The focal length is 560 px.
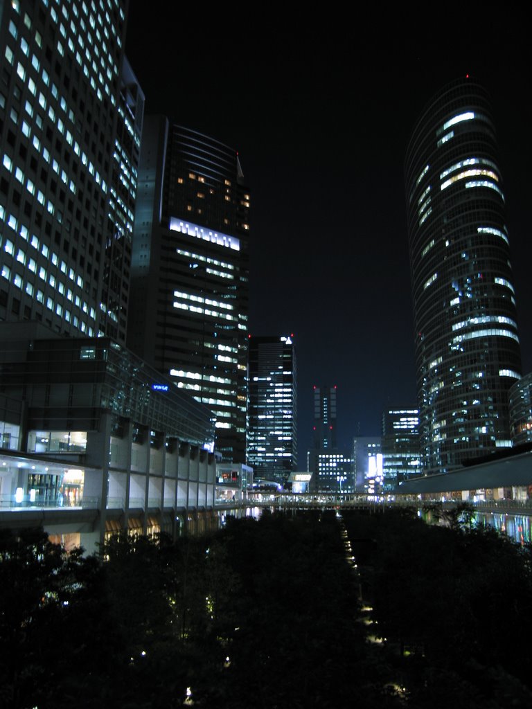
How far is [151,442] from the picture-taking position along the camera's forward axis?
7931cm

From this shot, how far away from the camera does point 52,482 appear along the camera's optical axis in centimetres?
6234

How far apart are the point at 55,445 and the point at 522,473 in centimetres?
6154

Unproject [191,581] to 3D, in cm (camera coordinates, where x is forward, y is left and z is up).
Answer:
(3994, 533, -1628)

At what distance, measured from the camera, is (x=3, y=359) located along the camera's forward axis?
216ft

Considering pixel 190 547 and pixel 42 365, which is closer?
pixel 190 547

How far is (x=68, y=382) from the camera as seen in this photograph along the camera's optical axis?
64.4 metres

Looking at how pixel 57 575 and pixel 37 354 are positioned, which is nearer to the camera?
pixel 57 575

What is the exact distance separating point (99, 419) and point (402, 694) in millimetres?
44230

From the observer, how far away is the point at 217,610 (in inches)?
1534

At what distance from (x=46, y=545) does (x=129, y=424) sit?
48120mm

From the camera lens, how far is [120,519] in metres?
63.2

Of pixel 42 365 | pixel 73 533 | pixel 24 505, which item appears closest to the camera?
pixel 24 505

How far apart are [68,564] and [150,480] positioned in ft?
201

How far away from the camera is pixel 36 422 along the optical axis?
63.6 metres

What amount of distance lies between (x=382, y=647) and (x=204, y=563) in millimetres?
15404

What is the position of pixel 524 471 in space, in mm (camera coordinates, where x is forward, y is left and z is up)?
(76500, -35450, -15993)

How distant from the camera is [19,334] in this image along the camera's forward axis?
67125 mm

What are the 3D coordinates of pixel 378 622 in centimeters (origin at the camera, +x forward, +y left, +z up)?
(4600, -927, -2212)

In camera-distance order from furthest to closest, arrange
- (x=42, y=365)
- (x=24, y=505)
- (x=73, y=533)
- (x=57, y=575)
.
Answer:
(x=42, y=365) > (x=73, y=533) > (x=24, y=505) > (x=57, y=575)

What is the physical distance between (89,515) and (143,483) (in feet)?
62.0

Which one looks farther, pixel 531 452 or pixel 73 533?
pixel 531 452

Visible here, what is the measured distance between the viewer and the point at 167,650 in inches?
929
